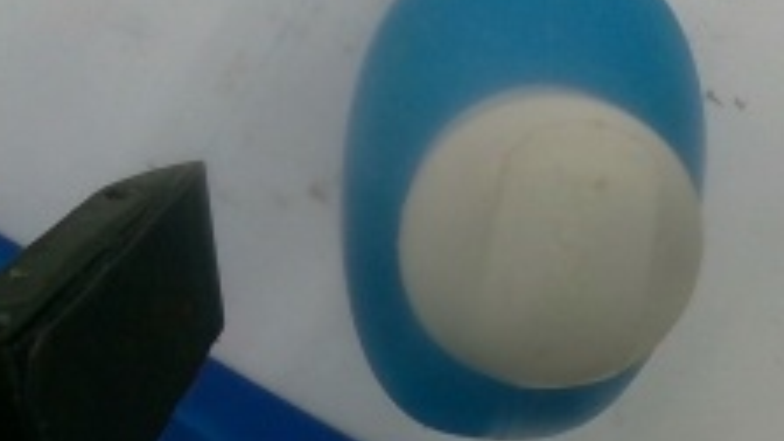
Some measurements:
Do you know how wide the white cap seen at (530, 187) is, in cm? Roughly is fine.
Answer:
3 centimetres.
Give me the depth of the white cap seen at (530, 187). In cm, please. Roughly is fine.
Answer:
7 centimetres.
